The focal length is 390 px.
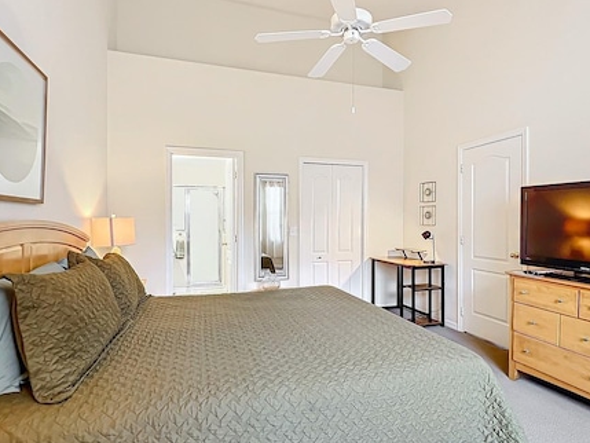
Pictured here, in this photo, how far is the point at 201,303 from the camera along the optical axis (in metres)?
2.70

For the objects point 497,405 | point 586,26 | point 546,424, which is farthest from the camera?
point 586,26

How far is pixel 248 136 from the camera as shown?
15.2 ft

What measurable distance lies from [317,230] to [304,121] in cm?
139

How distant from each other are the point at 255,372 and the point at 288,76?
4.07 m

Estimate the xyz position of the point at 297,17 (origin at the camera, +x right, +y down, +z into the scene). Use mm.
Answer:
(48, -2654, 4972)

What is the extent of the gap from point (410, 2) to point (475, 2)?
2.36 feet

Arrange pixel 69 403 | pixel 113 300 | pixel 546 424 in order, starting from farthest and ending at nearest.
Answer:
pixel 546 424 > pixel 113 300 > pixel 69 403

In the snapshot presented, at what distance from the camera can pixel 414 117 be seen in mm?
5001

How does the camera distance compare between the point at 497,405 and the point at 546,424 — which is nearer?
the point at 497,405

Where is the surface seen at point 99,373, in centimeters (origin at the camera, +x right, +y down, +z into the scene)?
(-70, 55, 145)

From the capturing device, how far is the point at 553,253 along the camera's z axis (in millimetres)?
2817

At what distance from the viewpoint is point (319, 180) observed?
4.97m

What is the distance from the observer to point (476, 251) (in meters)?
4.03

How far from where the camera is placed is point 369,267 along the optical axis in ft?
17.0

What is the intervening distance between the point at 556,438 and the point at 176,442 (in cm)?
220

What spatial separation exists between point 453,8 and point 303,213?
2937 mm

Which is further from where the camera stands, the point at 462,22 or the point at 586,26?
the point at 462,22

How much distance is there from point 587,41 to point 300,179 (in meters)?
3.10

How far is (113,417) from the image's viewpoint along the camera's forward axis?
120 centimetres

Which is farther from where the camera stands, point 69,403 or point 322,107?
point 322,107

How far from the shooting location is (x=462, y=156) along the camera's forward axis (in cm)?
416

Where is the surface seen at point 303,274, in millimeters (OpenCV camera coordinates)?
(118, 667, 4921)
